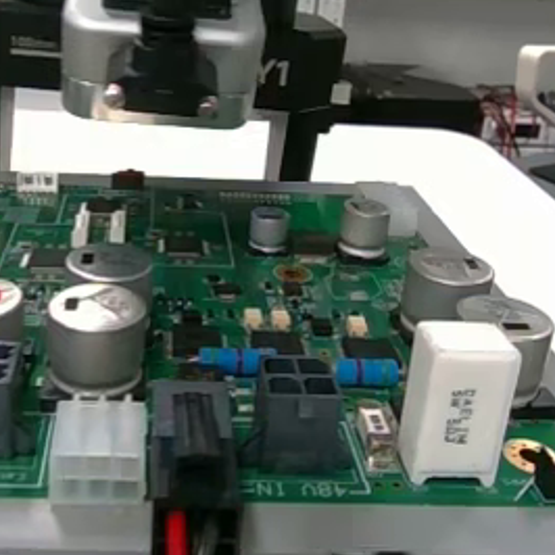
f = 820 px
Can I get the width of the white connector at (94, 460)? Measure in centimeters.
1.4 cm
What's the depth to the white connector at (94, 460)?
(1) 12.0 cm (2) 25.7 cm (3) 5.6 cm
1
